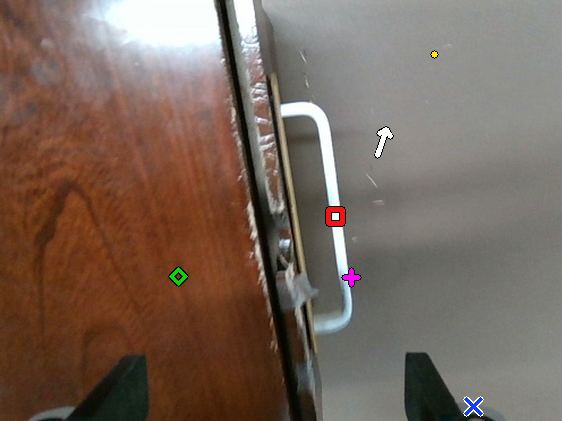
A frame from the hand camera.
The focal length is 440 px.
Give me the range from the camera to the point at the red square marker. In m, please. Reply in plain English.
The image puts the point at the red square marker at a depth of 0.463 metres.
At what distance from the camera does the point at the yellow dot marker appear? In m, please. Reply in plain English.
The z-distance from the camera to the point at the yellow dot marker is 0.411 metres.
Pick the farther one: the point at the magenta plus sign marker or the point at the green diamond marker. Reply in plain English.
Of the pair the point at the magenta plus sign marker and the point at the green diamond marker, the one farther out is the point at the magenta plus sign marker.
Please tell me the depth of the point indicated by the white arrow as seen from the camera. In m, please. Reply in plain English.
The point indicated by the white arrow sits 0.434 metres from the camera.
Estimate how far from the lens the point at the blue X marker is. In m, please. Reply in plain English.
The distance between the camera and the point at the blue X marker comes out to 0.511 metres.
